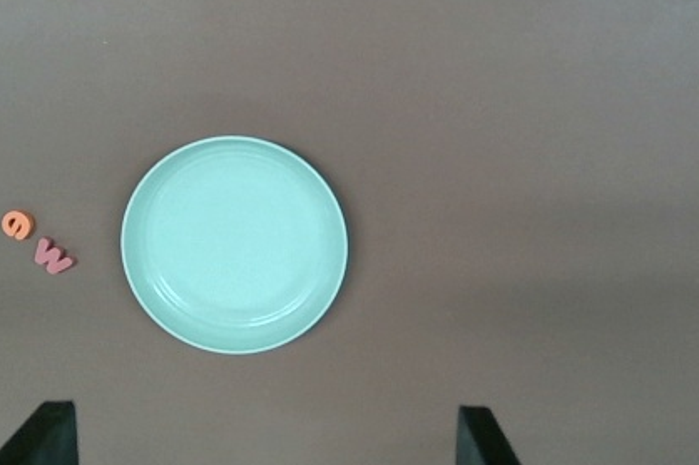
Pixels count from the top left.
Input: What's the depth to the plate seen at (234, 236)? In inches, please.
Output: It's roughly 23.0 in from the lens.
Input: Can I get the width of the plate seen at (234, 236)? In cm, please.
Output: About 19.8 cm.
